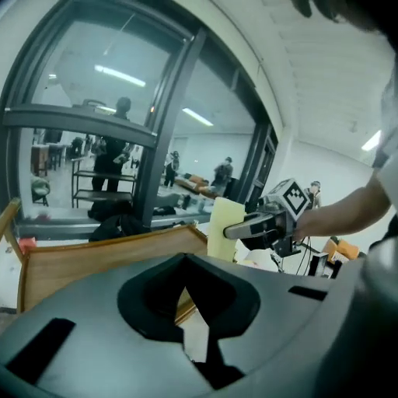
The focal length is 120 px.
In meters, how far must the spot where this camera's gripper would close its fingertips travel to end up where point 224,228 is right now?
0.145

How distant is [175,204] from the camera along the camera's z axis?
1.378m

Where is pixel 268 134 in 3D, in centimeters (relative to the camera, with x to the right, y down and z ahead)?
(121.3, -107.4, 174.8)

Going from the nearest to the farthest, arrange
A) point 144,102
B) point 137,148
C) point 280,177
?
point 144,102, point 137,148, point 280,177

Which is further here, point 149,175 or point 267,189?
point 267,189

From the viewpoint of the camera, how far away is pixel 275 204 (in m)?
0.230

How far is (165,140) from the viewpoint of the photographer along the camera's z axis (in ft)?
2.052

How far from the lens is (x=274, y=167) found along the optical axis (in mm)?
2397

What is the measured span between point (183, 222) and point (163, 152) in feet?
2.046

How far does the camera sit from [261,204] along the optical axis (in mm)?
274

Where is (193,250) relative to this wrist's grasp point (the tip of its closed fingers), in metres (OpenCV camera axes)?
(-0.008, 0.152, 0.331)

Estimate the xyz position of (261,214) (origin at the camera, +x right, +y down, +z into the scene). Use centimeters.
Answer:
(13.8, 3.3, 24.9)

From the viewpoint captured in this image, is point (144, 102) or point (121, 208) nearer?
point (144, 102)

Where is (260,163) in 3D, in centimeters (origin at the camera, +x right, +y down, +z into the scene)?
(106.9, -61.0, 189.2)

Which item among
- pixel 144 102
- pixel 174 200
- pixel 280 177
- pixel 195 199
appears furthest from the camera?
pixel 280 177

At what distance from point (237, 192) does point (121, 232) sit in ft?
6.138

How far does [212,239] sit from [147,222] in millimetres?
654

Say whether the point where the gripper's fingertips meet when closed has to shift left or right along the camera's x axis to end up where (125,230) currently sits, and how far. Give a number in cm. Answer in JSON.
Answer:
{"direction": "left", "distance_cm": 41.2}

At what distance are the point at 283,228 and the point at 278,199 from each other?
5.7 cm

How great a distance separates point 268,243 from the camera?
246 mm

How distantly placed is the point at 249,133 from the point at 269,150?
0.766 meters

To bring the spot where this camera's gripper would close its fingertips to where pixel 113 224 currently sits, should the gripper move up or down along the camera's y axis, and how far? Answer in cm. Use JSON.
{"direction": "down", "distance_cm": 9.8}

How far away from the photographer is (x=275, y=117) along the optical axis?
1652mm

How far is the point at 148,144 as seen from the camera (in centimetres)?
60.3

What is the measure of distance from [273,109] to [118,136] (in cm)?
221.3

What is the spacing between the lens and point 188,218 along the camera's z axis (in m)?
1.242

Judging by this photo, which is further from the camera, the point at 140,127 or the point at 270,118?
the point at 270,118
